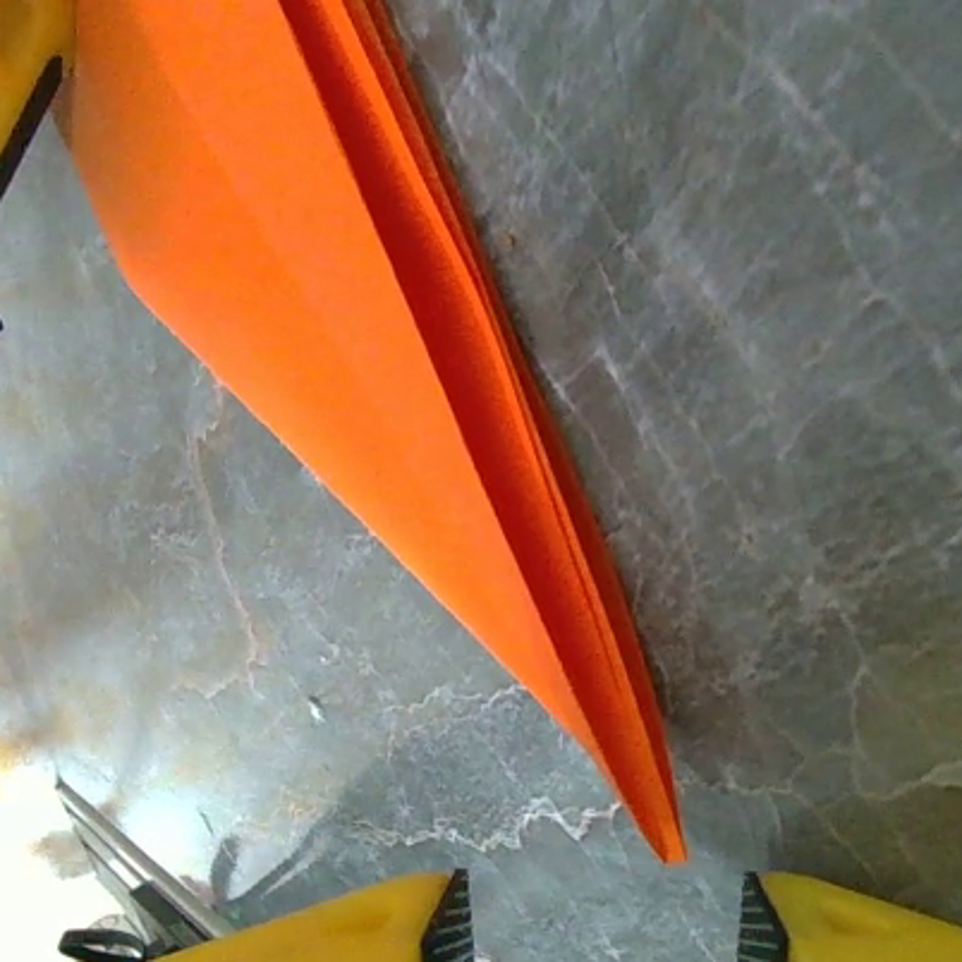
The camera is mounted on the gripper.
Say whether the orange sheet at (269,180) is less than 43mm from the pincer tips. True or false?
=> false
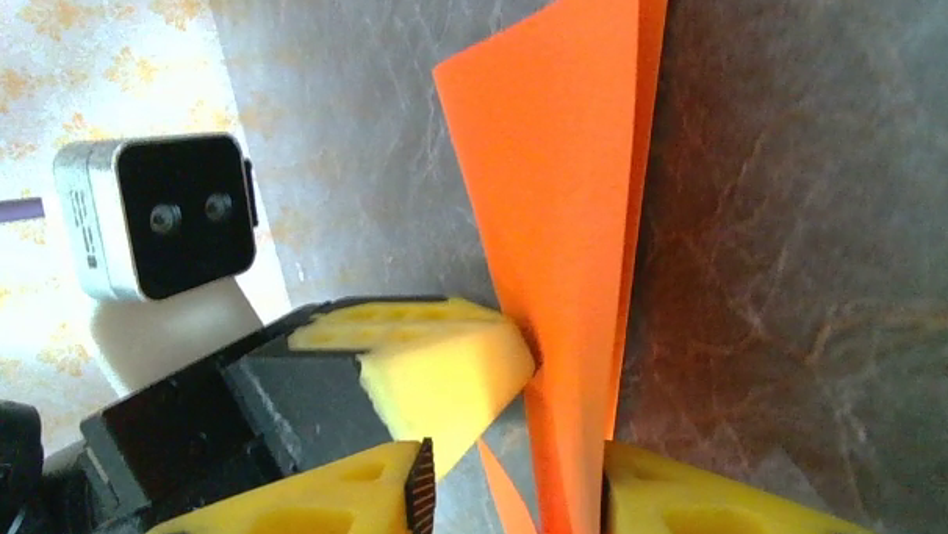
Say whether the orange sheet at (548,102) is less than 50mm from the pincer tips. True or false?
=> false
